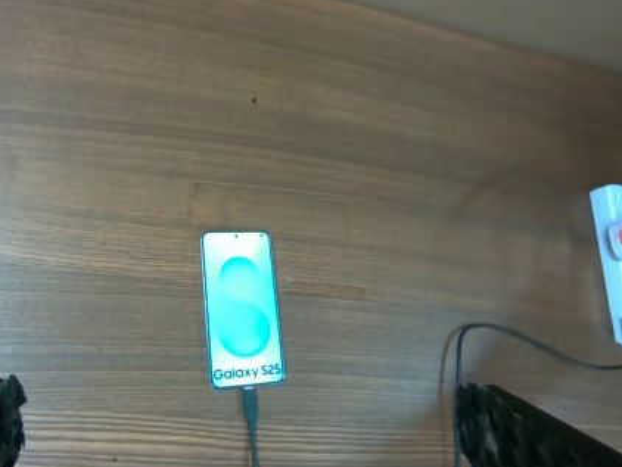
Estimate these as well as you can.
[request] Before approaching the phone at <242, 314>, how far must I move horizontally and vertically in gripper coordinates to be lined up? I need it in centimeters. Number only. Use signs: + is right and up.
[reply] (-0.6, -19.1)
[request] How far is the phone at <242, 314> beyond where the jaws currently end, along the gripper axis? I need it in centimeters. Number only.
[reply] 30.2
